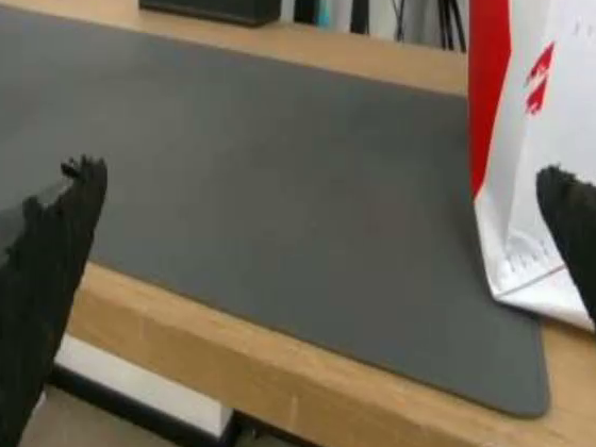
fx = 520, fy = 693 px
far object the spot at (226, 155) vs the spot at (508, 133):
The spot at (226, 155).
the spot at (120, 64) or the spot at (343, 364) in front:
The spot at (343, 364).
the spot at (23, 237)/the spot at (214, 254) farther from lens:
The spot at (214, 254).
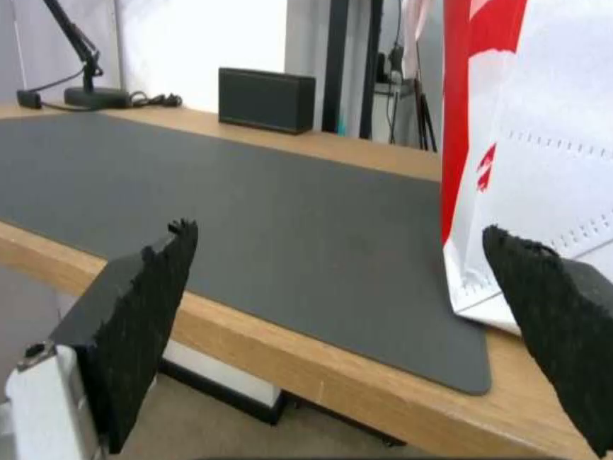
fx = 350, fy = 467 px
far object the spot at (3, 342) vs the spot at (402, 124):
The spot at (402, 124).
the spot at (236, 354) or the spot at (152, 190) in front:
The spot at (236, 354).
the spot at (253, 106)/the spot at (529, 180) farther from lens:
The spot at (253, 106).
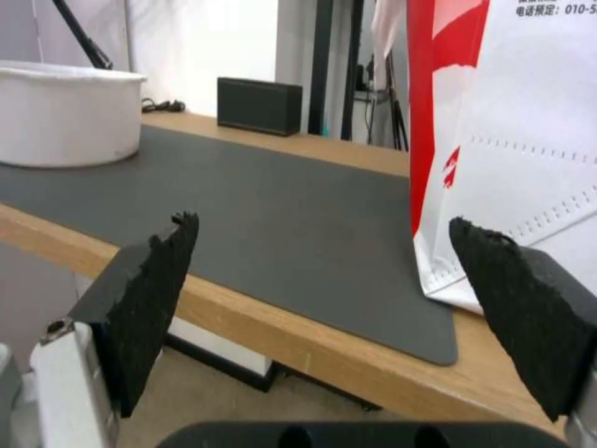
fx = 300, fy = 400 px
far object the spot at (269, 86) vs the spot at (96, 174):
The spot at (269, 86).
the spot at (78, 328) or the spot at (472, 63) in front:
The spot at (78, 328).
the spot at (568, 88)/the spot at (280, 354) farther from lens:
The spot at (280, 354).
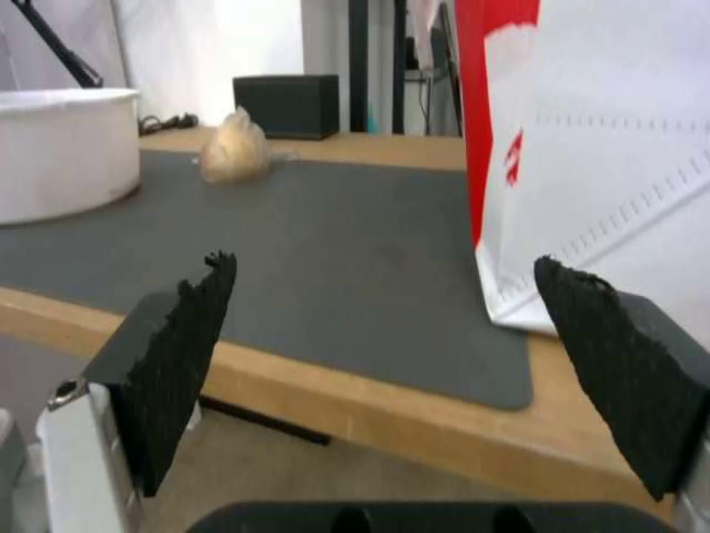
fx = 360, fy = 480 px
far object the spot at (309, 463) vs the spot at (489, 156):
The spot at (309, 463).
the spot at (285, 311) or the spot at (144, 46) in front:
The spot at (285, 311).
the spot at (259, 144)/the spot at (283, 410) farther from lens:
The spot at (259, 144).
